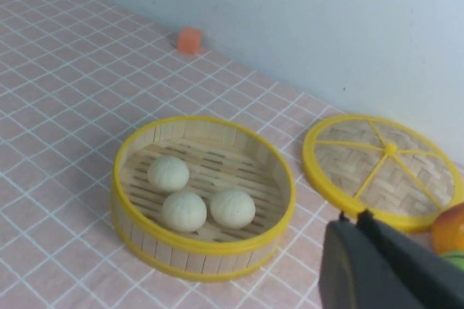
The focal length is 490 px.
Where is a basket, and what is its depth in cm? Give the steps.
Location: (215, 254)
Opposite edges: (112, 199), (294, 199)
Size in the image = 294 - 112 = 182 px
Real size ≈ 21.5 cm
Depth = focal length * real size / size in the image = 490 * 21.5 / 182 = 57.9 cm
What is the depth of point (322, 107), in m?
0.84
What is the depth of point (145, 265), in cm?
57.4
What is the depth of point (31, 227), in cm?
60.5
